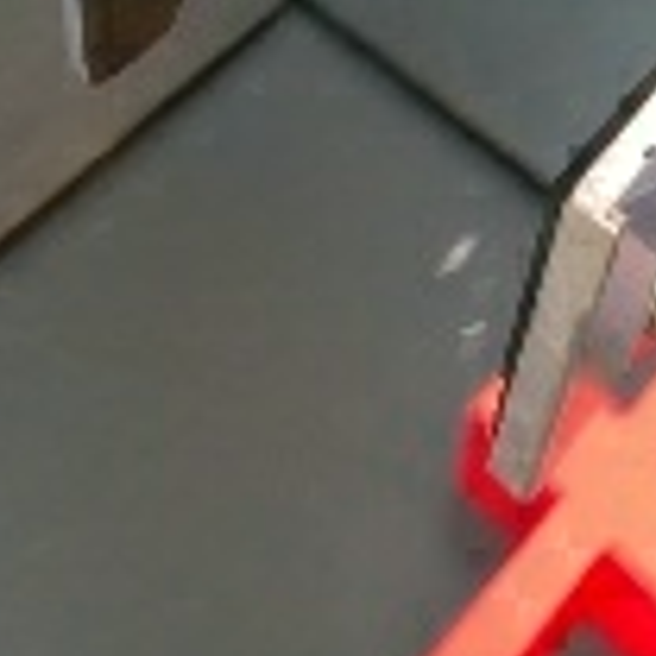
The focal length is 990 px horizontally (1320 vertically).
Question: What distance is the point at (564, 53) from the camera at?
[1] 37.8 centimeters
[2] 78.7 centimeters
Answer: [1] 37.8 centimeters

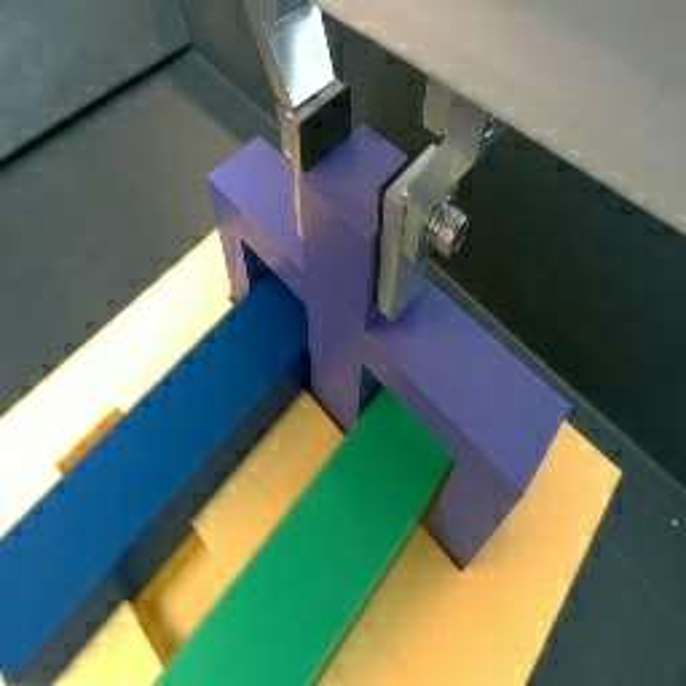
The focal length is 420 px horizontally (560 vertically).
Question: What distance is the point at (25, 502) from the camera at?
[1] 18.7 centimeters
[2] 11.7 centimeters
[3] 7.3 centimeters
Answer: [1] 18.7 centimeters

